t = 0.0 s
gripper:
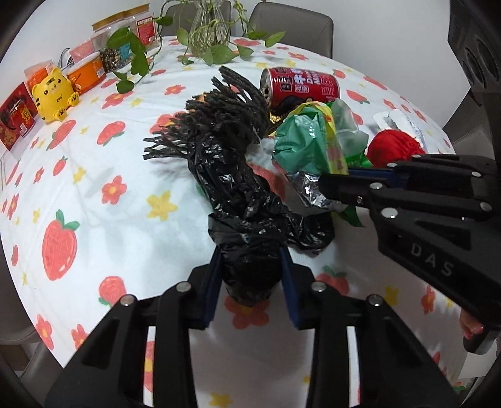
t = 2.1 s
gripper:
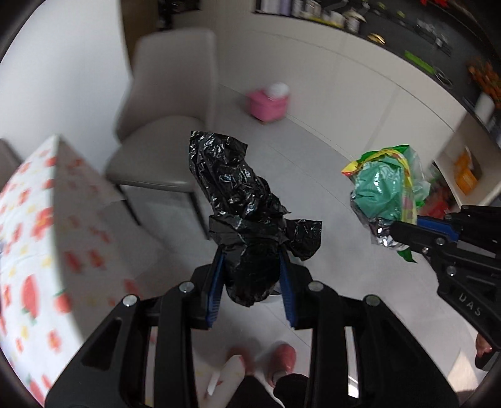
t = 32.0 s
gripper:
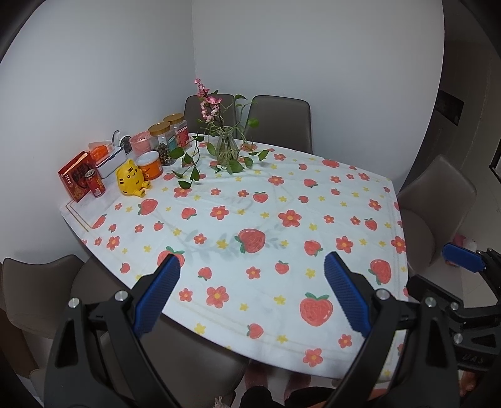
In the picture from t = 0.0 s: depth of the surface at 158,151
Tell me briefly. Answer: The surface at 158,151 is at a depth of 16.8 cm.
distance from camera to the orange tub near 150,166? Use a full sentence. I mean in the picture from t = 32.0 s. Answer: The camera sees the orange tub near 150,166 at a depth of 66.2 cm.
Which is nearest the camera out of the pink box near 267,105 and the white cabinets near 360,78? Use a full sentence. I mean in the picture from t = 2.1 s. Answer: When the pink box near 267,105 and the white cabinets near 360,78 are compared by distance to the camera, the closer is the white cabinets.
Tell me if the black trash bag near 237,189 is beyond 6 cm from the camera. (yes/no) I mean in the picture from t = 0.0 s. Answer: yes
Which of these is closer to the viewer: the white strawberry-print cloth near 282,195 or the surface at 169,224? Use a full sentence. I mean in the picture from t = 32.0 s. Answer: The white strawberry-print cloth near 282,195 and the surface at 169,224 differ in depth, and the closer of them is the surface at 169,224.
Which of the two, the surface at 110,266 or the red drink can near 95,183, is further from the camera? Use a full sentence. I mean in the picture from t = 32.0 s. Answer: Depth comparison of the surface at 110,266 and the red drink can near 95,183: the farther is the red drink can near 95,183.
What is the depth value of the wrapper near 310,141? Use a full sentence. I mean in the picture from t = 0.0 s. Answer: The picture puts the wrapper near 310,141 at a depth of 11.4 cm.
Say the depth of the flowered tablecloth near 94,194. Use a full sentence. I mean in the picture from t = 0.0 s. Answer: The scene depth at the flowered tablecloth near 94,194 is 15.9 cm.
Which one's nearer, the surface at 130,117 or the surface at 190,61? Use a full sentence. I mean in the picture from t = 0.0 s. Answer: Of the surface at 130,117 and the surface at 190,61, the camera is closer to the surface at 130,117.
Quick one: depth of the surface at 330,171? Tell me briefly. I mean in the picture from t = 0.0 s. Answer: The scene depth at the surface at 330,171 is 11.9 cm.
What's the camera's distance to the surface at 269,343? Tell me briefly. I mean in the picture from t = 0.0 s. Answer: The depth of the surface at 269,343 is 11.7 cm.
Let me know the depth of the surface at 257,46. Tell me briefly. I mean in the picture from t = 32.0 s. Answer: The surface at 257,46 sits 93.9 cm from the camera.
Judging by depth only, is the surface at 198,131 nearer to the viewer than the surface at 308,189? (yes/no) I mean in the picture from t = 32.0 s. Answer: no
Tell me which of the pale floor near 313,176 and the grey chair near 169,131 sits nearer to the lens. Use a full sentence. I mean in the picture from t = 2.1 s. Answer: Of the grey chair near 169,131 and the pale floor near 313,176, the one nearer the lens is the grey chair.
